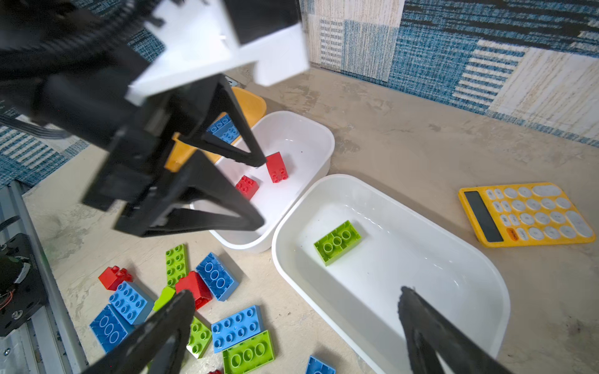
Question: Suppose the image is cut in two down the middle and only the left piece is saved. Is the red lego @ (192, 283) in the saved piece?
Answer: yes

Question: Is the yellow calculator closest to the left or right edge of the photo?
Answer: right

Question: To set a cup at the far right of the pair in the image, next to which object should it go, the red lego @ (192, 283) or the lime green studded plastic brick @ (342, 239)?
Answer: the lime green studded plastic brick

Question: If the lime green studded plastic brick @ (342, 239) slides left in the image, does the sideways gap between it and the yellow calculator get smaller?
Answer: no

